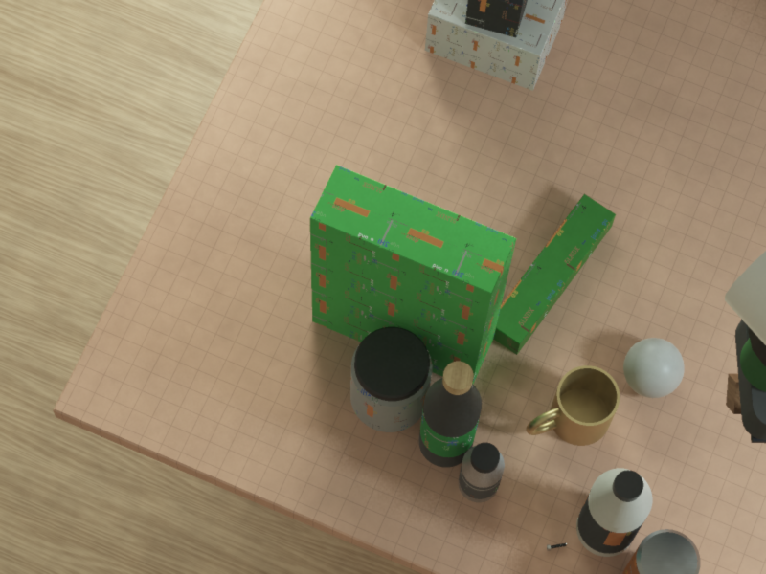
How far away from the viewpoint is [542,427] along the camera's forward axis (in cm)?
216.5

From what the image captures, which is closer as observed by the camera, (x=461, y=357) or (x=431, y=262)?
(x=431, y=262)

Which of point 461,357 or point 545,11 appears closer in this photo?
point 461,357

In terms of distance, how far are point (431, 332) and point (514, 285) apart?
7.51 inches

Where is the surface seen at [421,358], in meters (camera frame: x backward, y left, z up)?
(-2.088, -0.041, -0.075)

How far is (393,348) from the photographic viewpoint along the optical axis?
2091mm

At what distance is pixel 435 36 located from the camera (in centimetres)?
231.3

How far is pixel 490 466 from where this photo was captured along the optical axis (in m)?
2.064

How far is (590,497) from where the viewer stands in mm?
2036

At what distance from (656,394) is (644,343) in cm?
5.7

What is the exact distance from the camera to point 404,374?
208.1 cm

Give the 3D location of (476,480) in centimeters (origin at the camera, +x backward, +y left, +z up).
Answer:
(-208.7, -9.9, -20.5)

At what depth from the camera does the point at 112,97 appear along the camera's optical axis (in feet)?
10.124

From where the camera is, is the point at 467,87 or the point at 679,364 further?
the point at 467,87

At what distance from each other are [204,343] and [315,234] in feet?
0.963

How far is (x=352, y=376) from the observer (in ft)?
6.888

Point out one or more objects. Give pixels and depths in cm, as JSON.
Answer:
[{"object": "box", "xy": [406, 269], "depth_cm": 196.1}]

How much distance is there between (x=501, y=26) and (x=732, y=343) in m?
0.445
